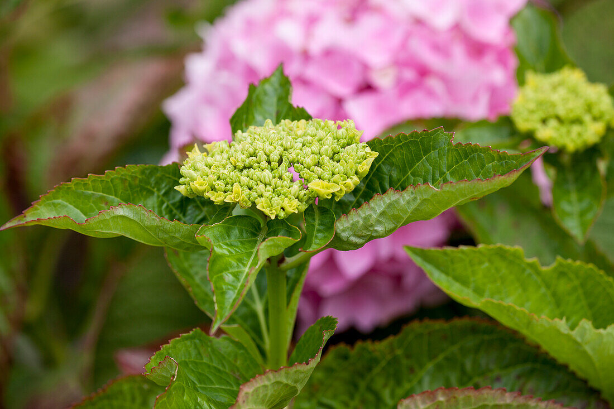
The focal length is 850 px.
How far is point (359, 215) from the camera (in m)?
0.220
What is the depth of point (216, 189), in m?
0.221
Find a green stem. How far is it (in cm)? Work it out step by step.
Position in the image: (276, 315)
Endpoints: (275, 257), (278, 367)
Size in pixels = √((278 - 275)² + (367 - 257)²) = 110 px
True size ≈ 3.2 cm
Distance from the camera = focal length × true size / size in pixels = 850 × 3.2 / 110 = 24.7 cm
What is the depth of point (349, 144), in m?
0.232
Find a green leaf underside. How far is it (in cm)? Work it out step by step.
Position in the image: (420, 183)
Endpoints: (337, 214), (545, 148)
Size in pixels = √((545 - 337)² + (214 - 148)²) = 218 px
True size ≈ 5.7 cm
Distance from the camera = focal length × true size / size in pixels = 850 × 5.7 / 218 = 22.2 cm
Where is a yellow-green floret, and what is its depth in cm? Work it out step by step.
Position in the image: (272, 163)
Endpoints: (180, 180), (375, 152)
Size in pixels = √((375 - 180)² + (180 - 152)²) = 197 px
True size ≈ 5.2 cm
Distance from the camera = focal length × true size / size in pixels = 850 × 5.2 / 197 = 22.4 cm
